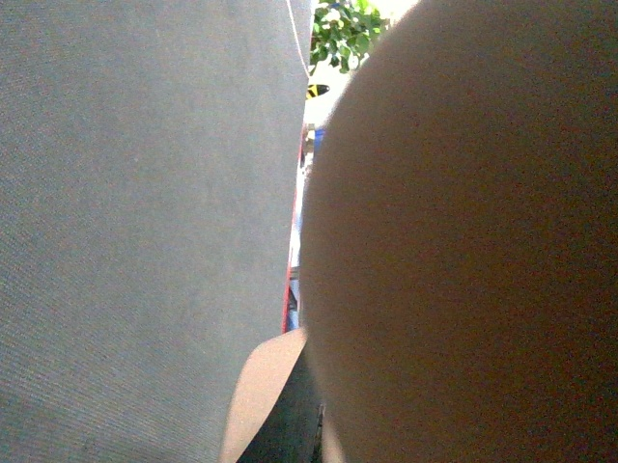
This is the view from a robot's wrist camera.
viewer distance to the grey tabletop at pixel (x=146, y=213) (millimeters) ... 295
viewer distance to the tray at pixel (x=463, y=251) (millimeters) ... 46
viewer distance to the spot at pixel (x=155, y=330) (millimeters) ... 289
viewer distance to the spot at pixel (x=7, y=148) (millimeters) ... 219
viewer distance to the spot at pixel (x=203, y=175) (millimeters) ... 398
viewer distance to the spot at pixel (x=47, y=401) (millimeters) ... 197
